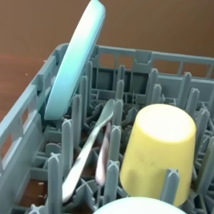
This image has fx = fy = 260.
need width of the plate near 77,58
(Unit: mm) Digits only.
24
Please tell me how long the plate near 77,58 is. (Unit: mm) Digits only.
151
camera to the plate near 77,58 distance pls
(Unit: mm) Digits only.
285
